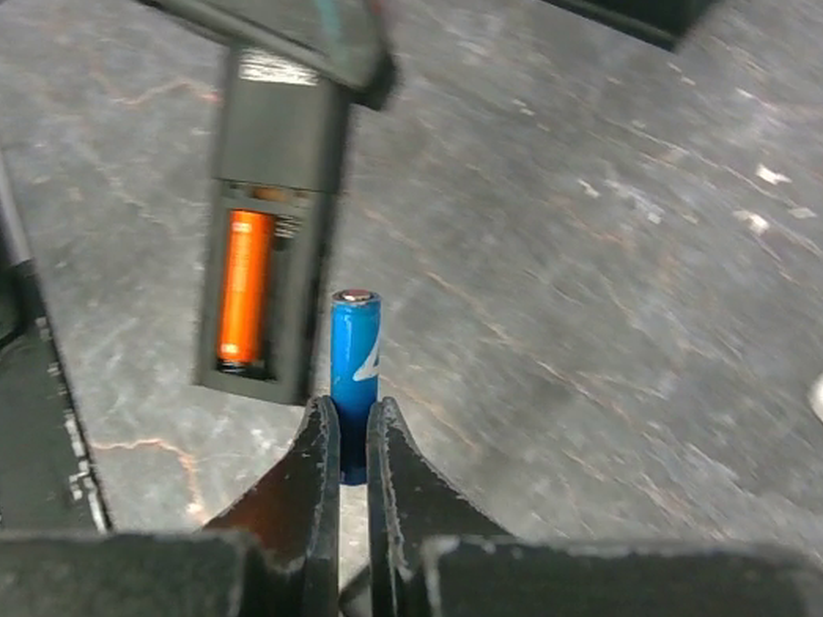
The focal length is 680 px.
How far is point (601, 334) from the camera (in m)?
0.297
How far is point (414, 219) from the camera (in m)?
0.349
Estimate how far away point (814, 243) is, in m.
0.282
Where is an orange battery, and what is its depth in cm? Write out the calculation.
Pixel: (249, 224)
Edge pixels: (237, 371), (253, 213)
Size in the image = √((253 - 237)² + (371 - 213)²) = 159 px
Physical size ≈ 4.5 cm
Distance = focal length × physical size / size in the image = 680 × 4.5 / 159 = 19.2 cm
